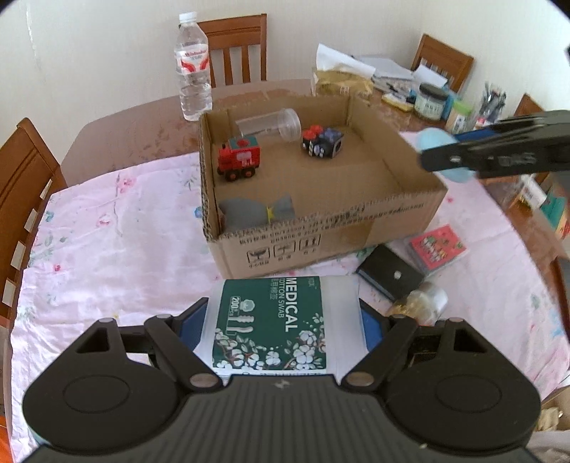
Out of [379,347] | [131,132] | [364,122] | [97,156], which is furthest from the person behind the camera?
[131,132]

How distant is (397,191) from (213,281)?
254mm

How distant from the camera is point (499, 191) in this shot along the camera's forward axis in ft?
1.116

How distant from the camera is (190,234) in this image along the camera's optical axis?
29.6 cm

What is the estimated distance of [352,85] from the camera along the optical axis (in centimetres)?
48.2

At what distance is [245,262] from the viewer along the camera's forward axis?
235 millimetres

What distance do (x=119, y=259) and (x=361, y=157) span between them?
35.4 cm

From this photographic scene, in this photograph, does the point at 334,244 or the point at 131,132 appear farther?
the point at 131,132

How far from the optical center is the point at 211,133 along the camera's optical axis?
1.221 ft

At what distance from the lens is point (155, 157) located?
0.396 m

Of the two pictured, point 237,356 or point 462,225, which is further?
point 462,225

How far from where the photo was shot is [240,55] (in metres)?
0.979

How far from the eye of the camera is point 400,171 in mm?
321

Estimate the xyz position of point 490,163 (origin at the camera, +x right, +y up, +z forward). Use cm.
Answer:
(11.4, 4.1, 10.8)

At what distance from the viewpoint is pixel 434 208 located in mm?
258

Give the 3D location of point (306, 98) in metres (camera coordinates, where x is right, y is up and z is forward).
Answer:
(0.040, 0.219, 0.374)

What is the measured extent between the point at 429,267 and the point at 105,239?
39.2 centimetres

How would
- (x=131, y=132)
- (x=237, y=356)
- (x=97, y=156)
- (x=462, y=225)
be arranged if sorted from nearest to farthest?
(x=237, y=356) < (x=462, y=225) < (x=97, y=156) < (x=131, y=132)

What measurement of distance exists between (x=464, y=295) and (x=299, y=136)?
31.0 centimetres

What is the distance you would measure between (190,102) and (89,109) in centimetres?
100.4

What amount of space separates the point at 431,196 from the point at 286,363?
0.730 feet

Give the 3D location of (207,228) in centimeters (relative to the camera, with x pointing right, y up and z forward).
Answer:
(-6.0, 0.9, 20.9)

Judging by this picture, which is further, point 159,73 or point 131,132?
point 159,73
